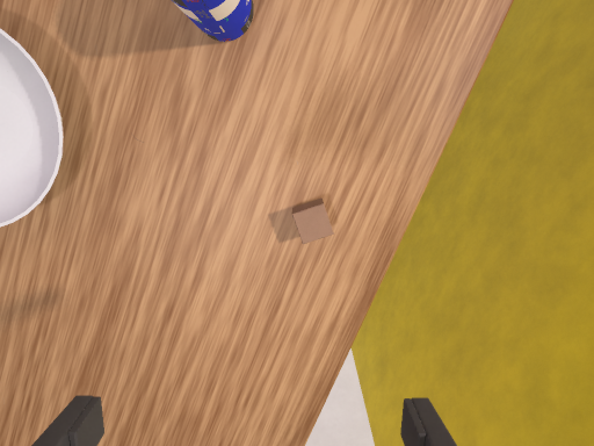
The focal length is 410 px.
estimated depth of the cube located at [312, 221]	38.0 cm
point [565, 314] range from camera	53.8 cm
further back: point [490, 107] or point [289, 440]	point [490, 107]
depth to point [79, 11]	36.8 cm
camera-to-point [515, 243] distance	69.5 cm
